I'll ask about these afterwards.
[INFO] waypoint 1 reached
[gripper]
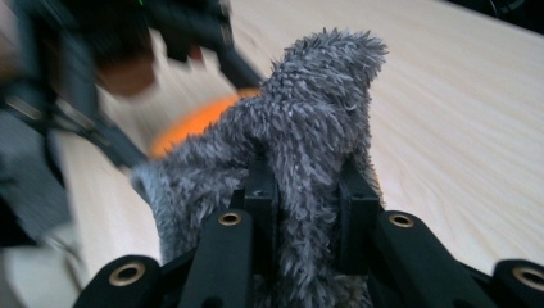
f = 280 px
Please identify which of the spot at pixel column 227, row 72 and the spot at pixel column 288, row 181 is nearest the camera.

The spot at pixel column 288, row 181.

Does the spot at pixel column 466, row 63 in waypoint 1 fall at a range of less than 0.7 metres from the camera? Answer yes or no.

Yes.

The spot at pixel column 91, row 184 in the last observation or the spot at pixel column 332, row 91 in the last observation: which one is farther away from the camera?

The spot at pixel column 91, row 184 in the last observation.

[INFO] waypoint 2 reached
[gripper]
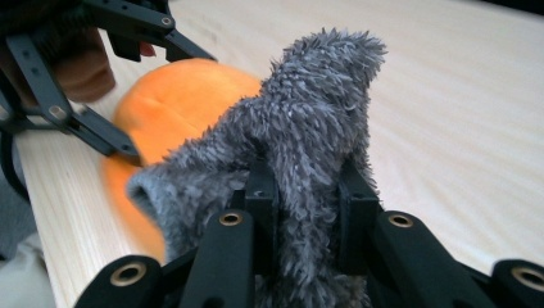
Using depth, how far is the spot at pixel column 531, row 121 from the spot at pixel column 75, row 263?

0.393 metres.

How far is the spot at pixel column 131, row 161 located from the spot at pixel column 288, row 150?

0.104 metres.

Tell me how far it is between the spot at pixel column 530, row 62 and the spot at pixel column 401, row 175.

0.238 metres.

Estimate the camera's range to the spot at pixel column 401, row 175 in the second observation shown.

0.224 metres.

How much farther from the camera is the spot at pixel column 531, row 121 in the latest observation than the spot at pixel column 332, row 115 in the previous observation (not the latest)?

0.171 metres.

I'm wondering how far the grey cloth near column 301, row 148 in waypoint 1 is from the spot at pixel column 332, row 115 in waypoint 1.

0.013 metres.

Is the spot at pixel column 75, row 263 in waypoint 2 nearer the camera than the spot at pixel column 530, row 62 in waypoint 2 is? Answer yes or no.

Yes.

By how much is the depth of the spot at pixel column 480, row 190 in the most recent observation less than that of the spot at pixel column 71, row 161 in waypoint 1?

0.054 metres.

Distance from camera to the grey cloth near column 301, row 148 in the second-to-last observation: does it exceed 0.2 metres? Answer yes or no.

No.

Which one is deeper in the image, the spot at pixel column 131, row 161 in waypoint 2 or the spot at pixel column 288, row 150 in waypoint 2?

The spot at pixel column 131, row 161 in waypoint 2.

